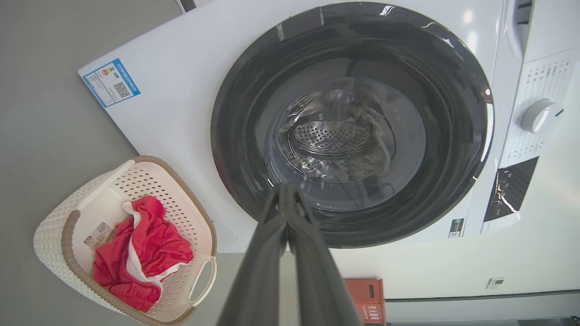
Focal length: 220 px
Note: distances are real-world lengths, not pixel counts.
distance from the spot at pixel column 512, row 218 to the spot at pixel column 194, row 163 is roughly 78.4 centimeters
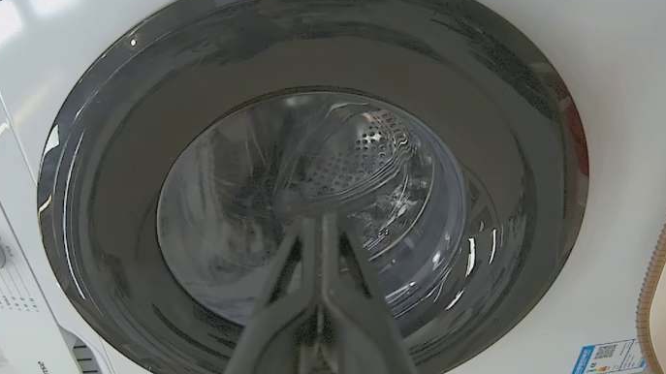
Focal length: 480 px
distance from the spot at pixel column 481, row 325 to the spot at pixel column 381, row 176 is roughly 20.9 centimeters
